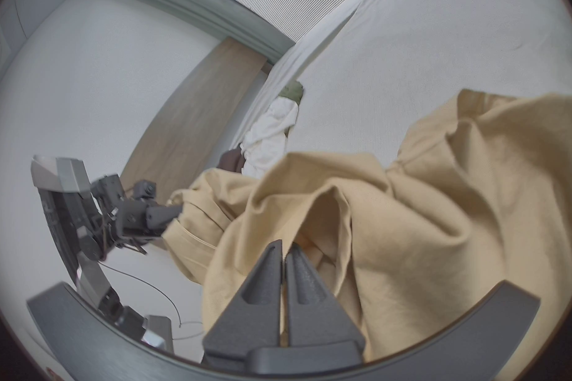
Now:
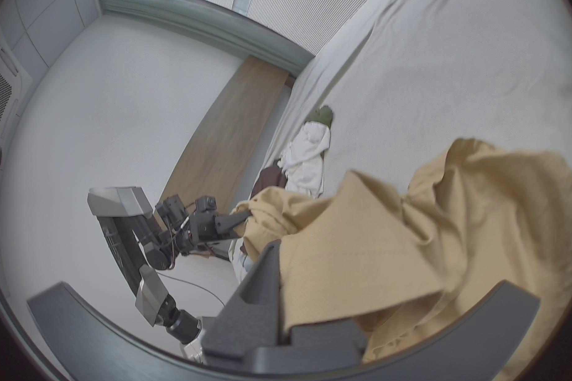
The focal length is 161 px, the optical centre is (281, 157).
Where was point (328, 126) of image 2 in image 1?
[297, 102]
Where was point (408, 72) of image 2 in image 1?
[391, 38]
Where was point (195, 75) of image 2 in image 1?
[168, 52]
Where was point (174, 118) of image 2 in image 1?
[139, 95]
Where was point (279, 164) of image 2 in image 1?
[241, 145]
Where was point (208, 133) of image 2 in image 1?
[174, 113]
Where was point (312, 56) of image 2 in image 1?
[293, 43]
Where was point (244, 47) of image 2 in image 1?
[223, 27]
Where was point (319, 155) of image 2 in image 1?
[282, 131]
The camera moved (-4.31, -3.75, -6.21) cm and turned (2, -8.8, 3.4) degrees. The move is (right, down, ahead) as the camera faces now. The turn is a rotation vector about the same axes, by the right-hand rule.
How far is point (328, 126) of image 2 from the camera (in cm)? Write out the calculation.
Match in image 1: (297, 102)
Lens distortion: small
Corrected for the turn = (297, 102) rotated by (-2, 8.8, -3.4) degrees = (319, 105)
Parallax in y = 105 - 126 = -21 px
Pixels from centre = 105 - 157 = -52 px
Depth = (focal length * move down - pixels from centre * move ahead) / parallax = (161 * (-3.75) - (-52) * (-6.21)) / (-21) = (-603.75 - 322.92) / (-21) = -926.67 / (-21) = 44.1 cm
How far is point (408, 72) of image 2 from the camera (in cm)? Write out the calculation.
Match in image 1: (391, 38)
Lens distortion: too large to triangulate
Depth by eye ~ 22.8 cm
